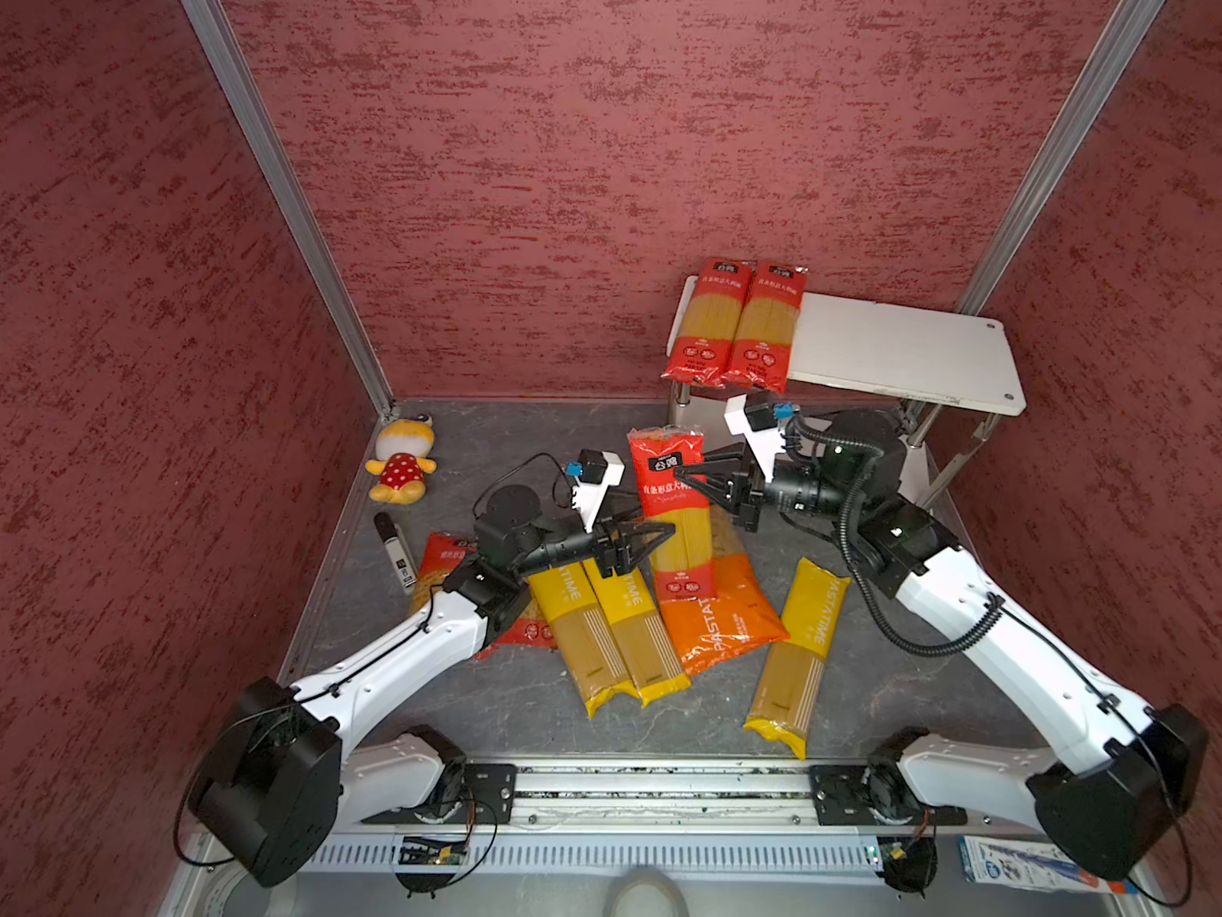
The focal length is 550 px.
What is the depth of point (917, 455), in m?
1.074
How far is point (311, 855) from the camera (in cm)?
44.0
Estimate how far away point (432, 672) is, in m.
0.533
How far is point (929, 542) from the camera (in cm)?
51.8
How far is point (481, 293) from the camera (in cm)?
104.6
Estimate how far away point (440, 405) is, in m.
1.221
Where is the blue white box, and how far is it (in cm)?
(987, 861), 70.2 cm
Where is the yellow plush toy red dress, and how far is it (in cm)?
(402, 463), 104.4 cm
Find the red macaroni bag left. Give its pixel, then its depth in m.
(526, 626), 0.872 m
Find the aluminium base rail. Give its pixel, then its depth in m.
(595, 819), 0.742 m
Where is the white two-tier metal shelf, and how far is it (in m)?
(913, 358), 1.327 m
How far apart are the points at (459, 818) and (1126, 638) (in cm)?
92.5
